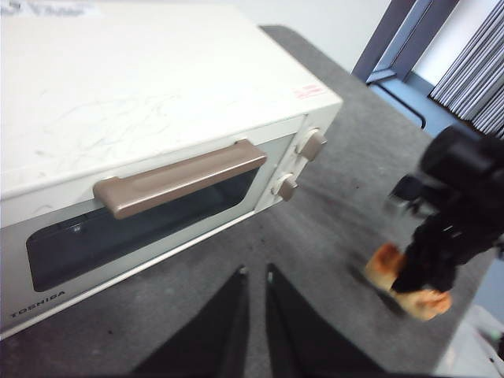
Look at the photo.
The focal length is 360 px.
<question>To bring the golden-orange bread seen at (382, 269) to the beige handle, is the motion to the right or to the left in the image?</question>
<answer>left</answer>
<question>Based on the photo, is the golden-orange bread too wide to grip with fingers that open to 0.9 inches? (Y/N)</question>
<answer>Y</answer>
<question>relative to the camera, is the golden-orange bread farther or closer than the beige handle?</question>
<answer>farther</answer>
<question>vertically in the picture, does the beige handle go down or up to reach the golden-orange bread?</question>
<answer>down</answer>
